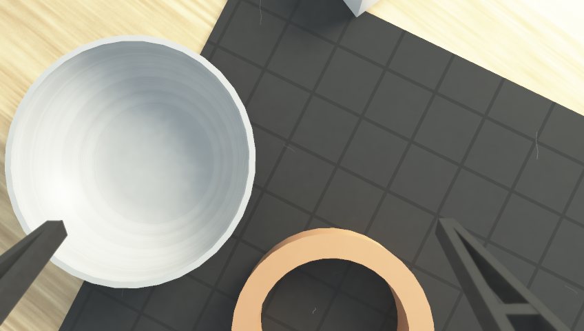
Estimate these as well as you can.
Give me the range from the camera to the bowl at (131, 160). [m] 0.223
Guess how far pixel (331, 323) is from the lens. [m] 0.220
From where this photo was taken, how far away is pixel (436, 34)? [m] 0.228
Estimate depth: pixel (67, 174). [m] 0.215
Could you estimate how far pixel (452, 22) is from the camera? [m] 0.228
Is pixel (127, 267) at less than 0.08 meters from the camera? No.
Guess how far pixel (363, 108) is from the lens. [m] 0.225
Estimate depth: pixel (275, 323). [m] 0.221
